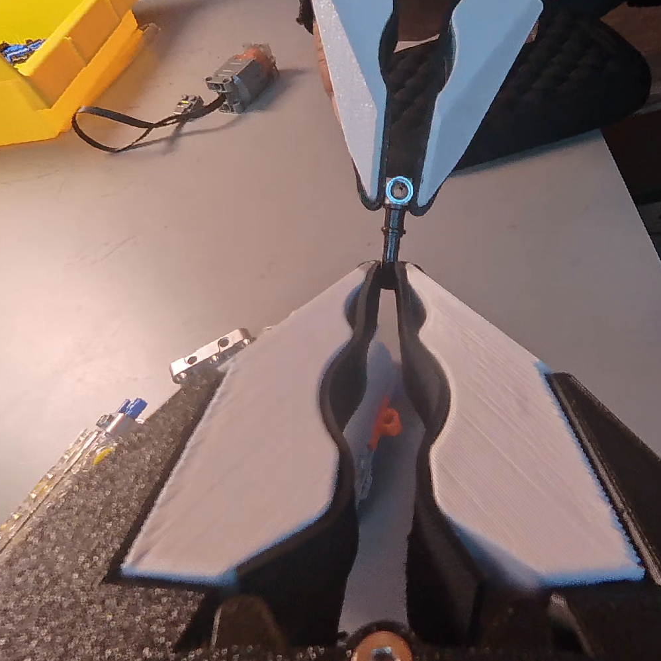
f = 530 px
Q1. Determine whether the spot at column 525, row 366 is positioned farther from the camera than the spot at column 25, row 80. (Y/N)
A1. N.

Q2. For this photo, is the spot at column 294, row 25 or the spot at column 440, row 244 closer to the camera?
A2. The spot at column 440, row 244.

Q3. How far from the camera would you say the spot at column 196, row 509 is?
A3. ~2.9 inches.

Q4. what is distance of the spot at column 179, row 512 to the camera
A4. ~2.9 inches.

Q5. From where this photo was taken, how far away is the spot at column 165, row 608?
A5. ~2.5 inches.

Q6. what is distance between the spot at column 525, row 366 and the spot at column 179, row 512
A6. ~2.4 inches.

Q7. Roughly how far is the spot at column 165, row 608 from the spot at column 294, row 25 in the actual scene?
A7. ~20.0 inches.

